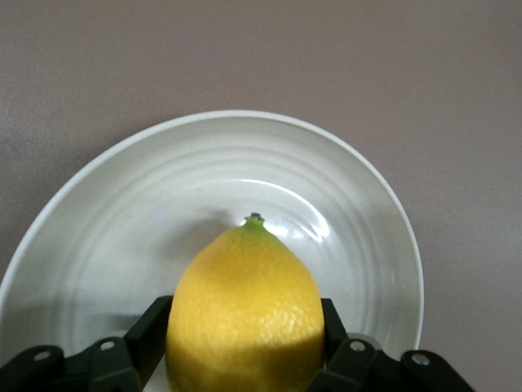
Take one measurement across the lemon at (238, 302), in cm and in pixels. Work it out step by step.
Physical size: about 5.7 cm
Edges: (173, 302), (320, 302)
Size in pixels = 320 - 173 = 147 px
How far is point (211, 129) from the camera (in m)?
0.14
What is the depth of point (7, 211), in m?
0.13
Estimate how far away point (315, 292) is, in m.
0.12
